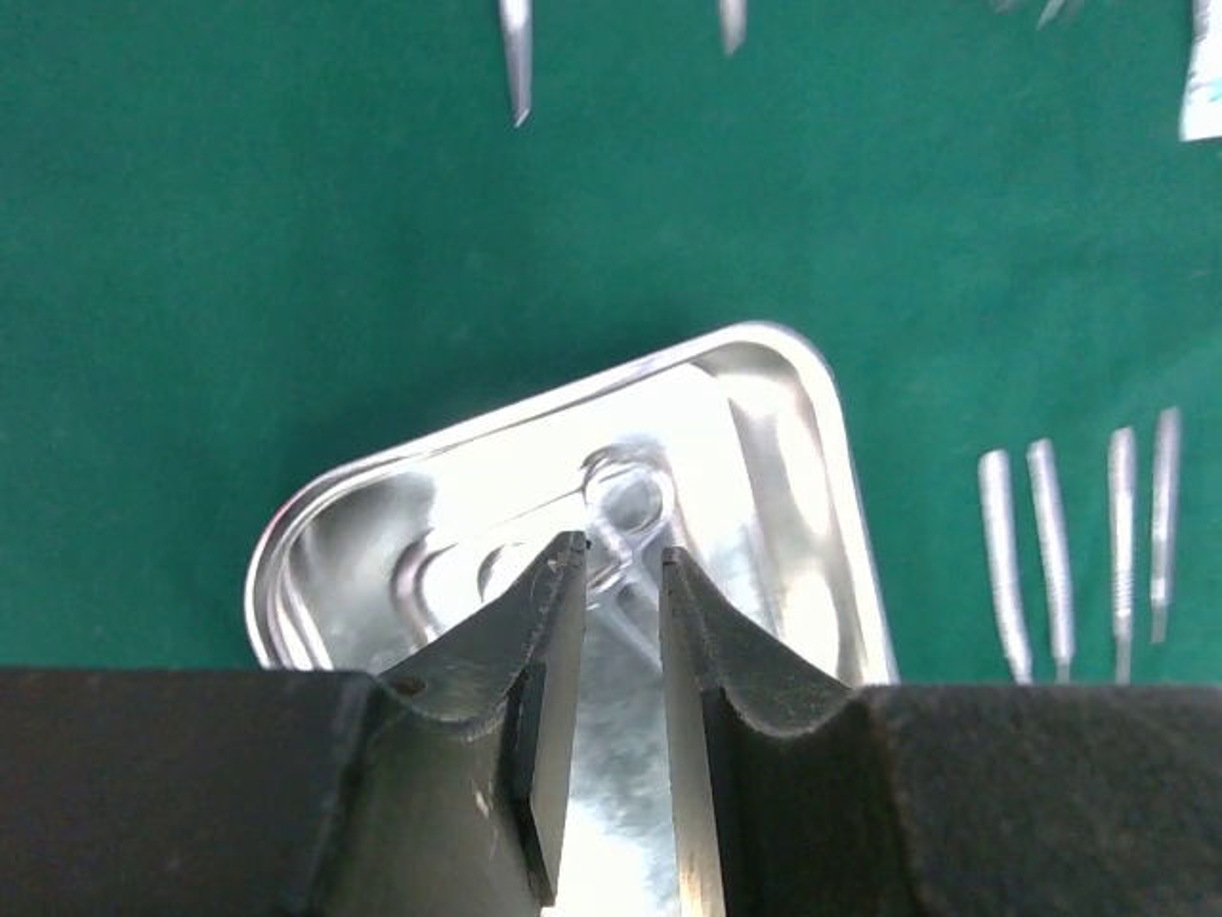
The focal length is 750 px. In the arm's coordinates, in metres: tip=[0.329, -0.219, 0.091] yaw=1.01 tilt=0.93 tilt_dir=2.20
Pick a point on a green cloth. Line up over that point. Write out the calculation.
Green cloth: pixel (291, 253)
Going straight down, the gripper lands at: (505, 517)
Offset right in the picture ≈ -0.058 m
Offset up in the picture ≈ 0.068 m
Picture right, in the arm's axes = (cos(yaw), sin(yaw)) = (cos(1.01), sin(1.01)) = (0.532, 0.847)
Picture up, in the arm's axes = (-sin(yaw), cos(yaw)) = (-0.847, 0.532)
Move = offset right × picture right + offset up × picture up = -0.058 × (0.532, 0.847) + 0.068 × (-0.847, 0.532) = (-0.088, -0.013) m
New position = tip + move = (0.329, -0.219) + (-0.088, -0.013) = (0.241, -0.232) m
Distance to move = √((-0.088)² + (-0.013)²) = 0.089 m
Already lined up (within 0.02 m)? 0.089 ≥ 0.02, so no
